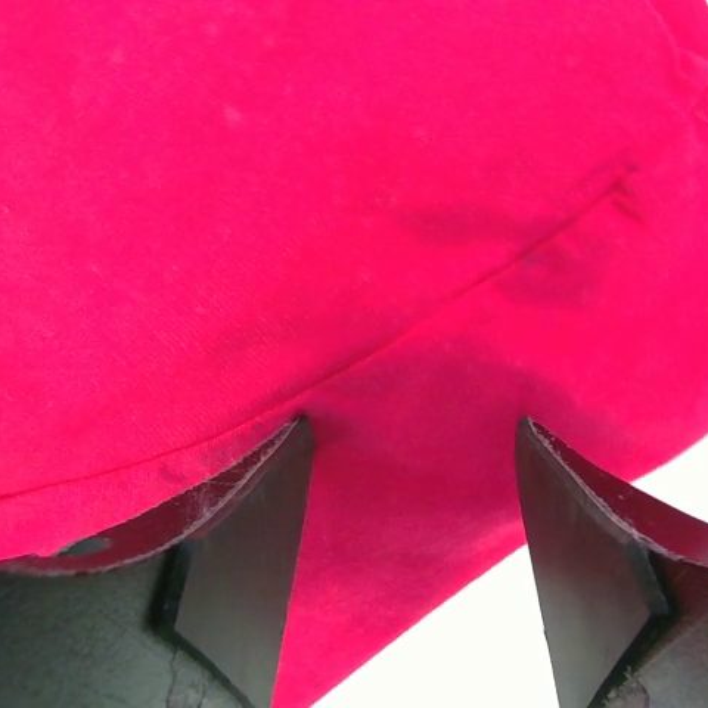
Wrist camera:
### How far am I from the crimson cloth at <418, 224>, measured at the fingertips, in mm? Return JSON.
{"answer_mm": 53}

